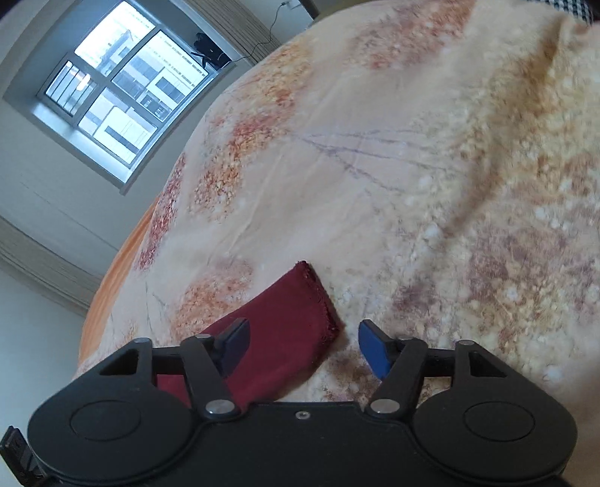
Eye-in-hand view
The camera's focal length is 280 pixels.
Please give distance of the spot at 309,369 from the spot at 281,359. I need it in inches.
Around 0.8 in.
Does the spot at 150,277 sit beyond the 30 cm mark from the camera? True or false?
True
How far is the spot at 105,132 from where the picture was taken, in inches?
85.4 in from the camera.
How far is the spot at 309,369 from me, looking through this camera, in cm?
Roughly 16.4 cm.
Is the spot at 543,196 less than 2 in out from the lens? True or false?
False
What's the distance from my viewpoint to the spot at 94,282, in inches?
Its depth is about 81.3 in.
